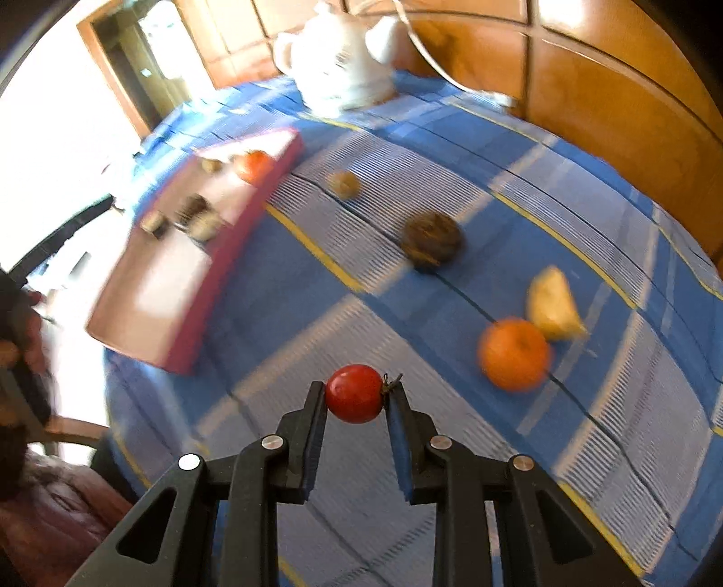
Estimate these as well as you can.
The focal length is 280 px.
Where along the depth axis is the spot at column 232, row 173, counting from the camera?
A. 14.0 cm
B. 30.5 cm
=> B
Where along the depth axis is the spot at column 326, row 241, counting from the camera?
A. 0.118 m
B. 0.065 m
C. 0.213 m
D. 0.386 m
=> C
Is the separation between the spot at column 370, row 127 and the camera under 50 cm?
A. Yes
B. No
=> A
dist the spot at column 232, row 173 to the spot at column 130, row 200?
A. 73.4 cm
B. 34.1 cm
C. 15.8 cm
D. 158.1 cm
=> B
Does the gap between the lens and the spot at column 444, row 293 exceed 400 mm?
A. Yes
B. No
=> B
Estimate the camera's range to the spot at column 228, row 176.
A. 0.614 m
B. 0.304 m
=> B
